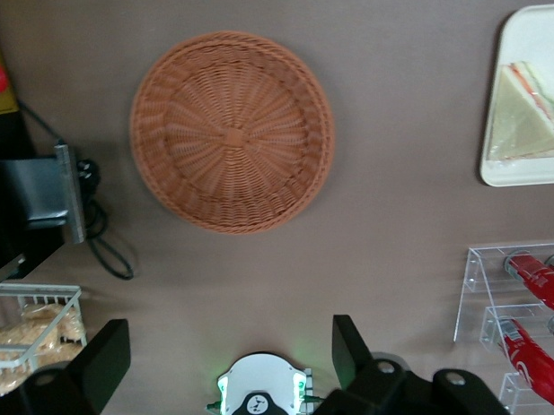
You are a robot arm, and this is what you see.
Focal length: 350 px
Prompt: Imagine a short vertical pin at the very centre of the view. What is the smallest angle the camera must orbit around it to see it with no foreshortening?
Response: 67 deg.

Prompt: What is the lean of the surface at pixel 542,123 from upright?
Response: 89 deg.

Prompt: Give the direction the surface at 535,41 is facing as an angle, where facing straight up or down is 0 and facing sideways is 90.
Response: 0 deg.

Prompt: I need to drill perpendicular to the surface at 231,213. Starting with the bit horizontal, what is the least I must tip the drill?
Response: 38 deg.

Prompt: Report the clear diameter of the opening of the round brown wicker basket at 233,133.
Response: 11 inches.

